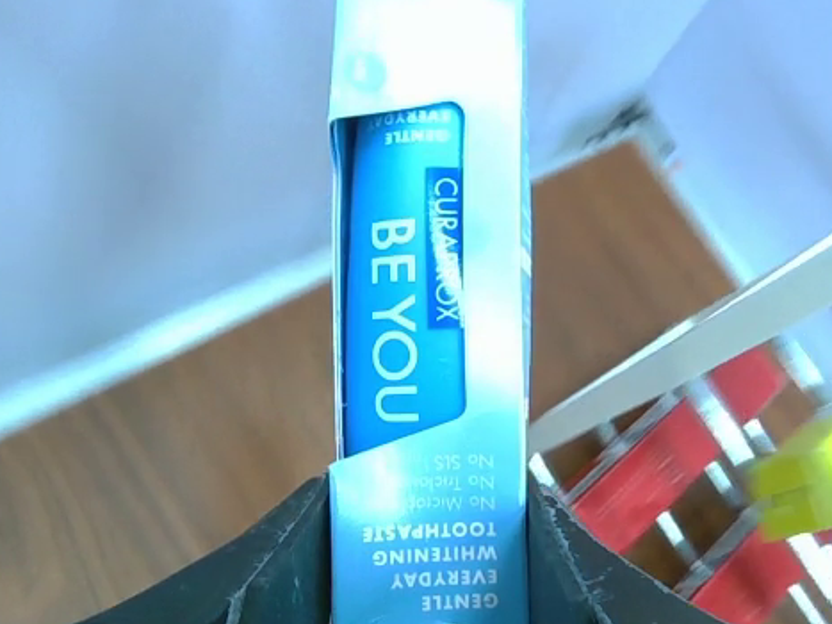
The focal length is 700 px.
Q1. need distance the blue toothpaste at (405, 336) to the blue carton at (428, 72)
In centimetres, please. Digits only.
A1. 5.2

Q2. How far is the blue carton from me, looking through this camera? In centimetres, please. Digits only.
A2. 13.4

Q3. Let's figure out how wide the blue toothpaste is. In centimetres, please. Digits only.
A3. 2.3

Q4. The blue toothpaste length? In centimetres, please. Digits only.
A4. 6.3

